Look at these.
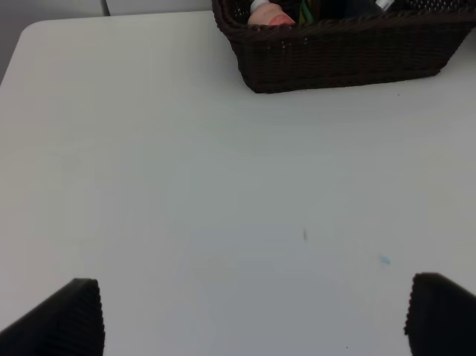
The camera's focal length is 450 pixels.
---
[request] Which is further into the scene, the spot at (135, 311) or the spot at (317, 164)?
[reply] I think the spot at (317, 164).
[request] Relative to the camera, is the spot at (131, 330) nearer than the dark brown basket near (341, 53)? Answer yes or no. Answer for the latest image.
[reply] yes
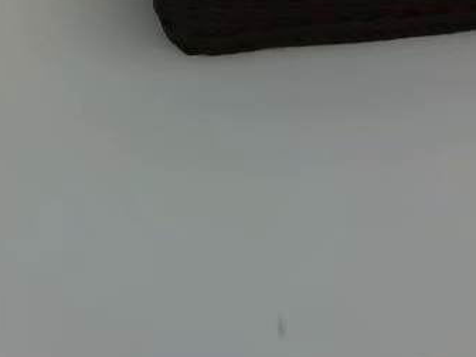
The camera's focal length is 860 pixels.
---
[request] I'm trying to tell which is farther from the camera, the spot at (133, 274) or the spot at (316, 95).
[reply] It's the spot at (316, 95).
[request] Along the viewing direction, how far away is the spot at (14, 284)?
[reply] I'd say 41.0 cm.
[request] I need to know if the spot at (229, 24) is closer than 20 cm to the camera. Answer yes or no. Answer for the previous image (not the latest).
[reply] no
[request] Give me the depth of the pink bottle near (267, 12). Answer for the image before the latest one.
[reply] Its depth is about 49.1 cm.
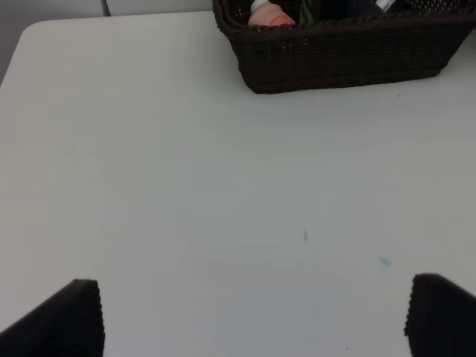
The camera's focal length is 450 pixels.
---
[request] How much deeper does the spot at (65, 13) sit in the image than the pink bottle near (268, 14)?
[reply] 13.7 cm farther.
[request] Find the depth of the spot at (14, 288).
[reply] About 37.6 cm from the camera.
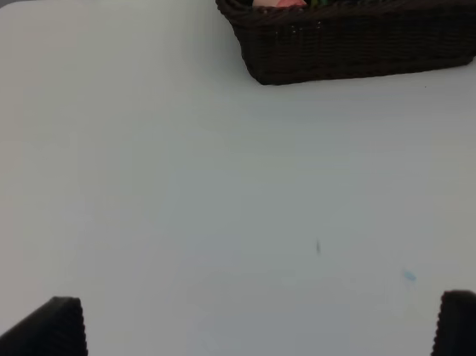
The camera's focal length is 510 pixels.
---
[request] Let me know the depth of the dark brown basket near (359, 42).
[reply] 46.7 cm.
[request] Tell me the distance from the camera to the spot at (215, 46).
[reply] Close to 56.6 cm.
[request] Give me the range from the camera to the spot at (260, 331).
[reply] Roughly 36.1 cm from the viewpoint.
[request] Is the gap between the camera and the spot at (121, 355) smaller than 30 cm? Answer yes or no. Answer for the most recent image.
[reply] no
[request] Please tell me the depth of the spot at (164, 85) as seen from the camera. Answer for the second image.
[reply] 50.9 cm.
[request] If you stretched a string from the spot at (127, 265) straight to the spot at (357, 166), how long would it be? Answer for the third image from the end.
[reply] Close to 14.0 cm.
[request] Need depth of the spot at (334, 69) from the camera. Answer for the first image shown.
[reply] I'd estimate 48.8 cm.
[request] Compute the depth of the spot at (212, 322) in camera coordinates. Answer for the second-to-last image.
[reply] Maybe 35.7 cm.
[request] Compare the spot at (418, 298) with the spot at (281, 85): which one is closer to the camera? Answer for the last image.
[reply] The spot at (418, 298) is the nearer one.
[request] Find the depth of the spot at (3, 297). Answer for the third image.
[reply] Roughly 37.0 cm from the viewpoint.
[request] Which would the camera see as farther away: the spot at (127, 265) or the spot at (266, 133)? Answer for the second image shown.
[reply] Looks like the spot at (266, 133).
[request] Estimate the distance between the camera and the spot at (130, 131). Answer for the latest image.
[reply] Roughly 48.7 cm from the viewpoint.
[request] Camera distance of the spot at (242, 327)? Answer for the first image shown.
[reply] About 35.4 cm.
